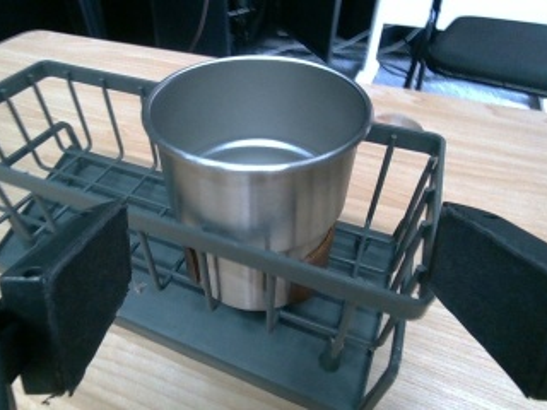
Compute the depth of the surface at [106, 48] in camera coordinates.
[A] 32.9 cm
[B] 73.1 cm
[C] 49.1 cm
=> [C] 49.1 cm
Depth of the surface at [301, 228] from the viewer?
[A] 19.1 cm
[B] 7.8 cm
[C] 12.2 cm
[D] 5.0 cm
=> [C] 12.2 cm
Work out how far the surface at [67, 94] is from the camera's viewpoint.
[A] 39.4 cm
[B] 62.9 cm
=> [A] 39.4 cm
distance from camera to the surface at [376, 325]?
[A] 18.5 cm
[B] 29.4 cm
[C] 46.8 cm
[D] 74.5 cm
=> [A] 18.5 cm
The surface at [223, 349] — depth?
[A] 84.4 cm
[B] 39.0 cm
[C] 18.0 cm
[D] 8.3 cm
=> [C] 18.0 cm
